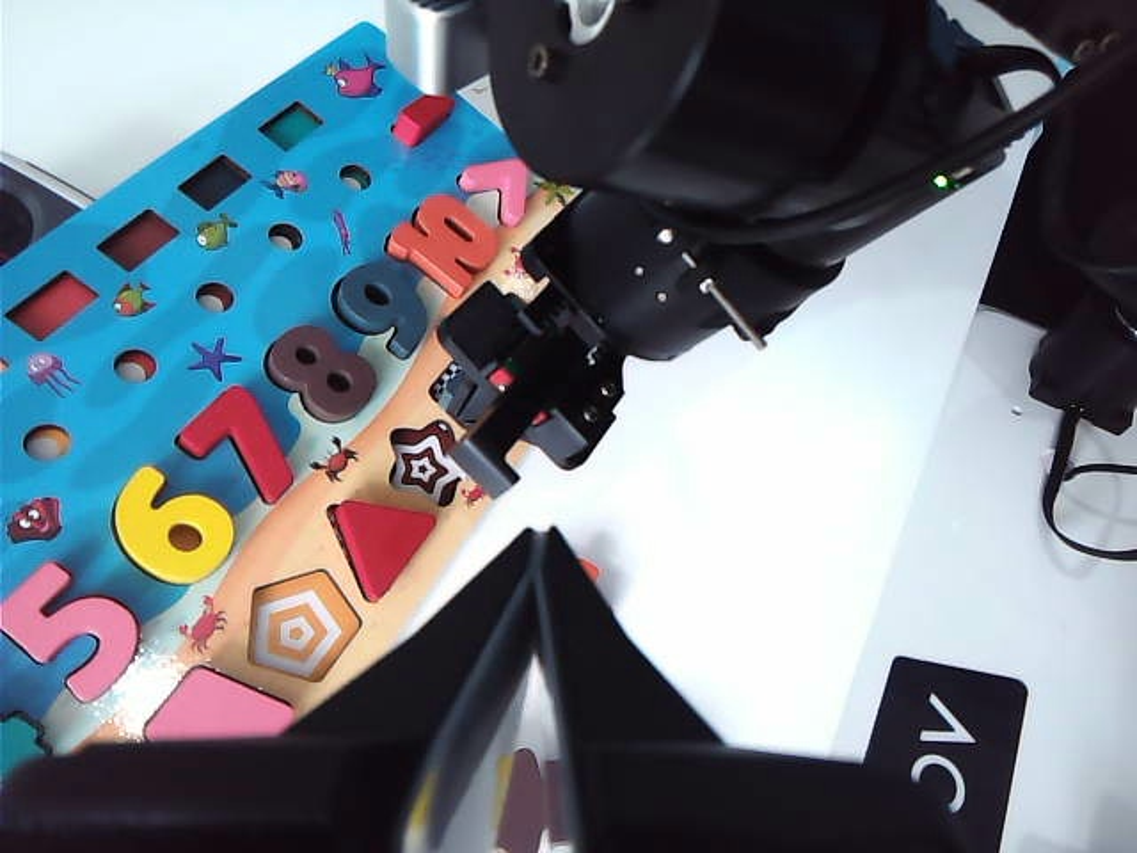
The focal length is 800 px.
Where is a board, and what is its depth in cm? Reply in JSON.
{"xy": [238, 502], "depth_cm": 32.3}
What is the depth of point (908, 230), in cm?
53.4
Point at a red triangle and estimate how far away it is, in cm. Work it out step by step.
Position in the image: (381, 537)
Opposite edges: (346, 556), (434, 517)
Span in the image = √((434 - 346)² + (556 - 517)²) = 96 px
Physical span ≈ 3.9 cm
Distance = focal length × physical span / span in the image = 800 × 3.9 / 96 = 32.5 cm
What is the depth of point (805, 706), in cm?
36.1
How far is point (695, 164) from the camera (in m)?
0.144
